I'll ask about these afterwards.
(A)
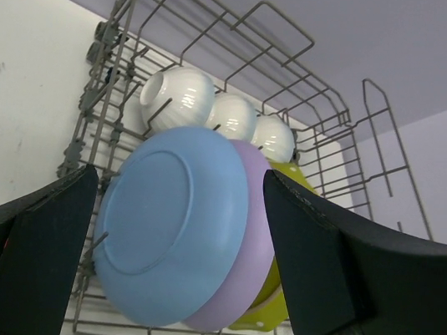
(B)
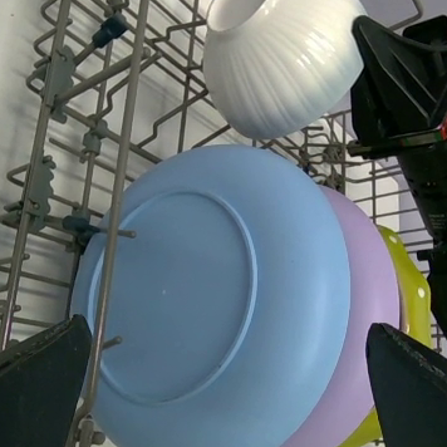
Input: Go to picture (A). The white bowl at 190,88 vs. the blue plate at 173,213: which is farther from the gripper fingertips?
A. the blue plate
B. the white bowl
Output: B. the white bowl
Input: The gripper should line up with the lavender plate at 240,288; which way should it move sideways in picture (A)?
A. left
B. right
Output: B. right
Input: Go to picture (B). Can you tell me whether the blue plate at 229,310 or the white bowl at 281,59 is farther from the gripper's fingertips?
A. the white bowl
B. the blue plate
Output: A. the white bowl
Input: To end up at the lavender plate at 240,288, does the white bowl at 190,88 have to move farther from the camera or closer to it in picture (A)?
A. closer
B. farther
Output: A. closer
